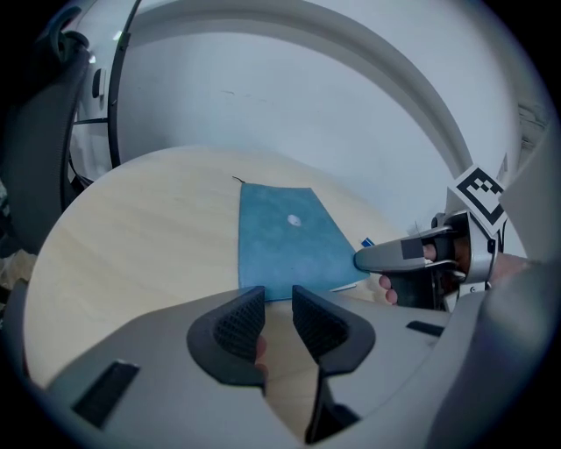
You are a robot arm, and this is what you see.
In the depth comparison of the point at (363, 257) and the point at (342, 116), the closer one is the point at (363, 257).
In the depth comparison of the point at (208, 170) and the point at (317, 147), the closer one is the point at (208, 170).
In the depth comparison of the point at (252, 203) and the point at (387, 188), the closer one is the point at (252, 203).
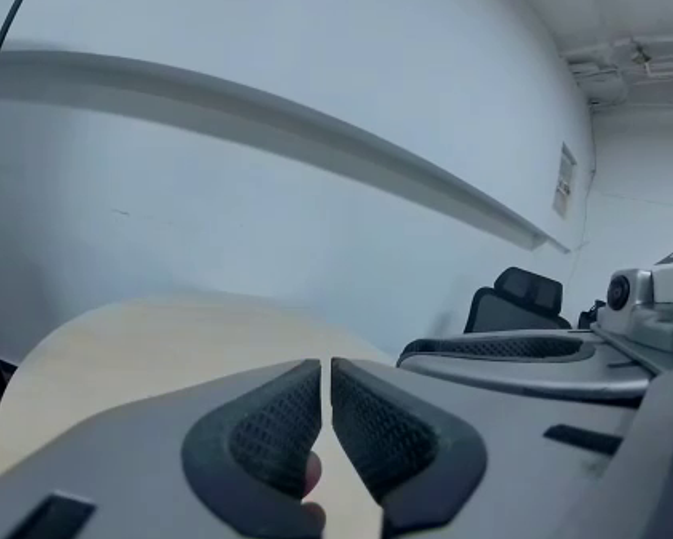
In the depth comparison of the point at (422, 368) and the point at (456, 77), the closer one is the point at (422, 368).
In the depth comparison of the point at (310, 112) and the point at (349, 309), the closer one is the point at (310, 112).
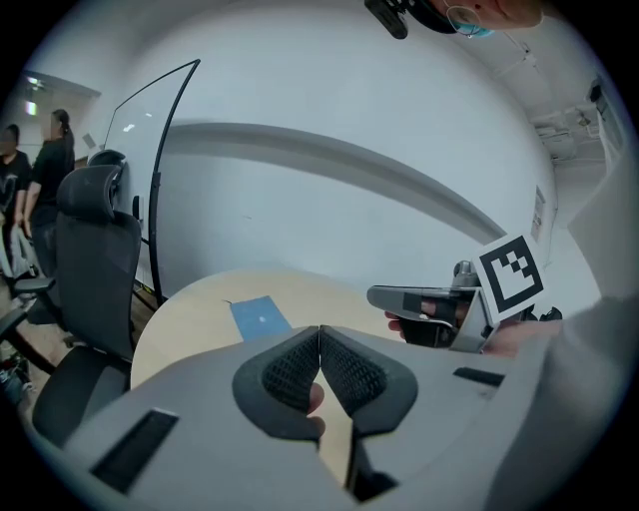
In the depth comparison of the point at (407, 157) and the point at (275, 212), the closer one is the point at (407, 157).
